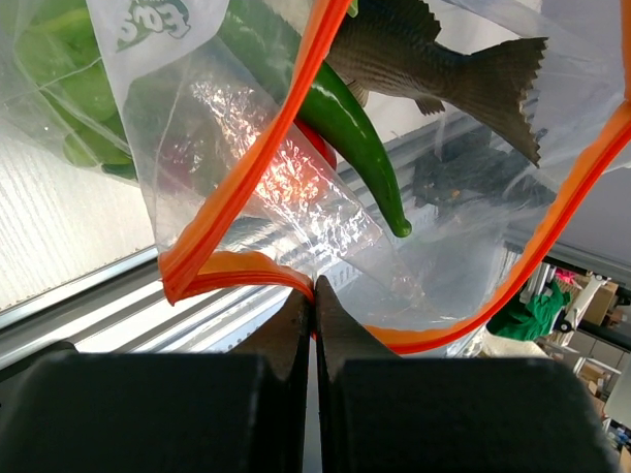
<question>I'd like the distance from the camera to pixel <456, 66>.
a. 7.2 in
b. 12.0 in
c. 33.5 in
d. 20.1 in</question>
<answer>a. 7.2 in</answer>
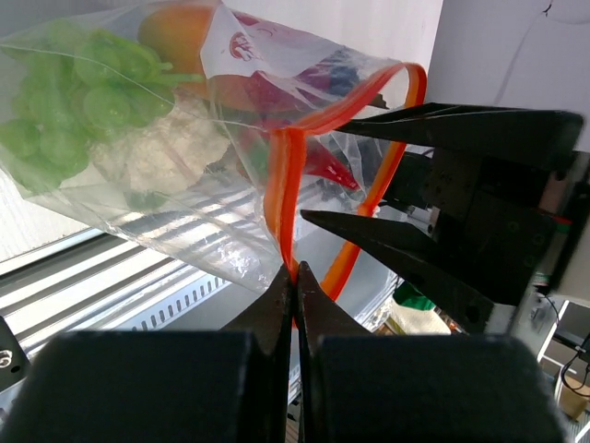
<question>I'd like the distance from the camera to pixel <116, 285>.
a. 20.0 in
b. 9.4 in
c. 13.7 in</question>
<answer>c. 13.7 in</answer>
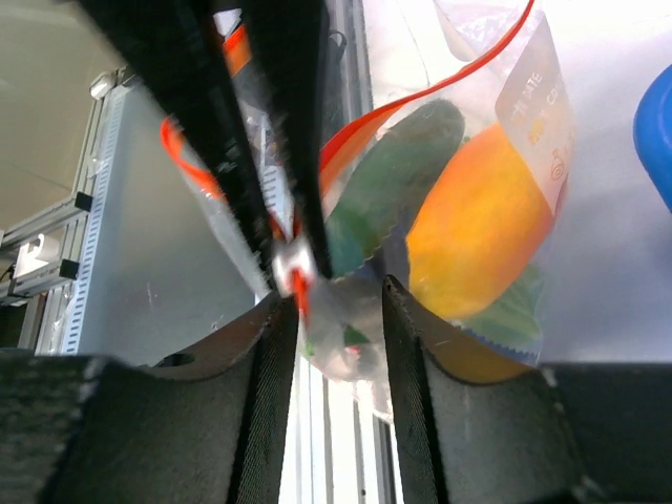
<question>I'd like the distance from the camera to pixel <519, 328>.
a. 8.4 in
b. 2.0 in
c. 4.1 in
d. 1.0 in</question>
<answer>a. 8.4 in</answer>
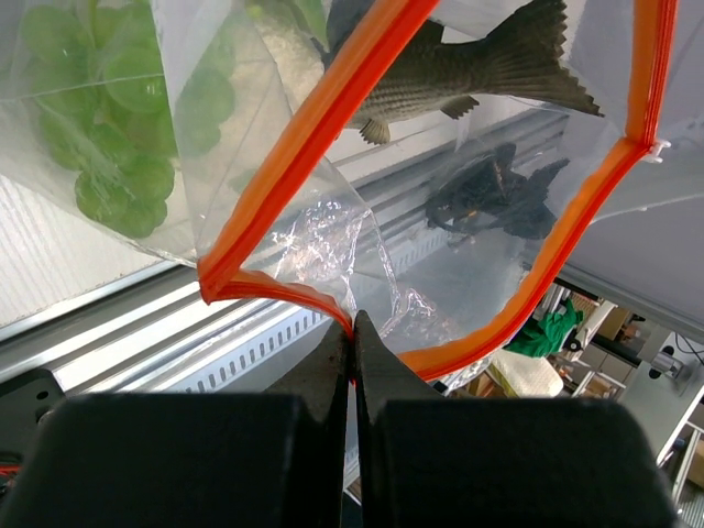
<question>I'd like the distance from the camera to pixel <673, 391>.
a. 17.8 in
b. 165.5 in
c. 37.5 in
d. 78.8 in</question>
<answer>c. 37.5 in</answer>
